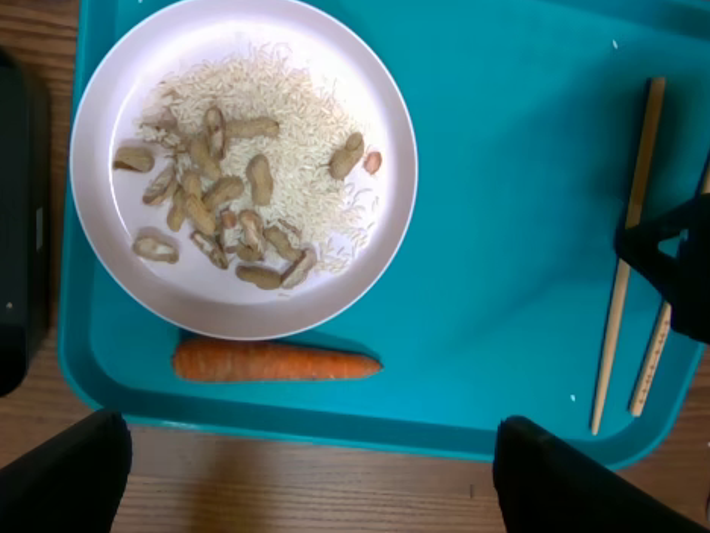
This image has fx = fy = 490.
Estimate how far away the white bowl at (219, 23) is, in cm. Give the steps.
Physical size: about 18.5 cm
Opposite edges: (70, 165), (416, 165)
Size in pixels = 416 - 70 = 346 px
Depth = focal length * physical size / size in pixels = 490 * 18.5 / 346 = 26.2 cm
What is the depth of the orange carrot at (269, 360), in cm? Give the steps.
Physical size: about 12.4 cm
Opposite edges: (173, 360), (375, 360)
Size in pixels = 375 - 173 = 202 px
Depth = focal length * physical size / size in pixels = 490 * 12.4 / 202 = 30.1 cm
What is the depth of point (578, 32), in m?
0.284
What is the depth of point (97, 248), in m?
0.269
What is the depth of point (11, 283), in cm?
28.8
